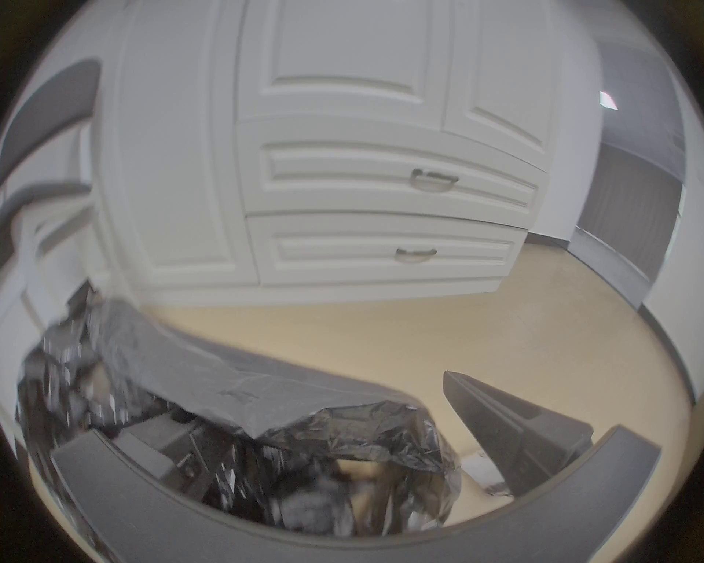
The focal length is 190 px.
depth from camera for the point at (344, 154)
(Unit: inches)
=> About 12in.
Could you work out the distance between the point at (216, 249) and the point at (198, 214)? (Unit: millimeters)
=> About 94mm.
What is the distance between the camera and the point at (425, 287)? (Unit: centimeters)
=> About 55cm.
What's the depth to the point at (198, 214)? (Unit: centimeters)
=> About 34cm.
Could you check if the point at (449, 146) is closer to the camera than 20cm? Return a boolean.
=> False
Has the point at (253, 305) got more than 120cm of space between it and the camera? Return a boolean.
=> False
